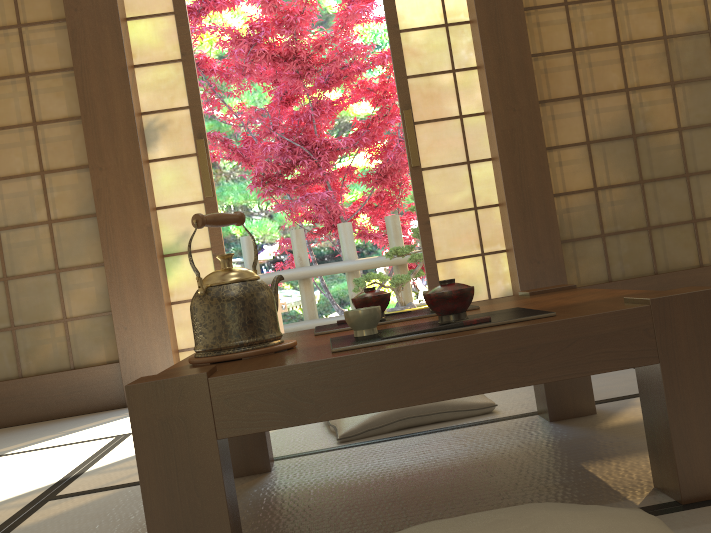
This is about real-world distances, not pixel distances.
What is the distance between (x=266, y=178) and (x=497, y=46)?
3624 millimetres

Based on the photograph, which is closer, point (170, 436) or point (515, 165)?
point (170, 436)

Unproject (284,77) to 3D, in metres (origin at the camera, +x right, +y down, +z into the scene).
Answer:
(-0.58, -1.55, 7.33)

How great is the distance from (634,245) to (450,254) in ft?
3.22

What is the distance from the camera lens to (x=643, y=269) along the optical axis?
466 centimetres

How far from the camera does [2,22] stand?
179 inches

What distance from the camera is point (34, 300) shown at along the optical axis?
4.54 meters

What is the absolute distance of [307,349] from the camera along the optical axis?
5.60 feet

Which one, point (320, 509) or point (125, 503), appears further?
point (125, 503)

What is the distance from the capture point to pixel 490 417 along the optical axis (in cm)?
254

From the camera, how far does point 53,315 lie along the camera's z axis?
4.54 meters

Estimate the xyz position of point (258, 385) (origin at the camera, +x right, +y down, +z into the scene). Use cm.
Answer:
(-16, 19, 144)

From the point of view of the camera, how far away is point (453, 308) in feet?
5.46

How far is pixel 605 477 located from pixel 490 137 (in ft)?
10.4

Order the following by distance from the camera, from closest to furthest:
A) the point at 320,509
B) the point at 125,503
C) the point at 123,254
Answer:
the point at 320,509 < the point at 125,503 < the point at 123,254

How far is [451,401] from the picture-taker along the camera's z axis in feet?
8.53

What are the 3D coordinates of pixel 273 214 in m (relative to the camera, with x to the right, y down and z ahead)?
(-0.99, -0.63, 10.82)

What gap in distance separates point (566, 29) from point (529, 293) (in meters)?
2.77

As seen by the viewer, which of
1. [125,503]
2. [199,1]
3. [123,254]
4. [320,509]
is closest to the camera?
[320,509]

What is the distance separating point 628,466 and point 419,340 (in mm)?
582

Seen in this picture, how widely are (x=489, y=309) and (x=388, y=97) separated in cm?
644

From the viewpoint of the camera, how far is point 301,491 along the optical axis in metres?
2.03

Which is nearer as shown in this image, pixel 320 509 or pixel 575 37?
pixel 320 509
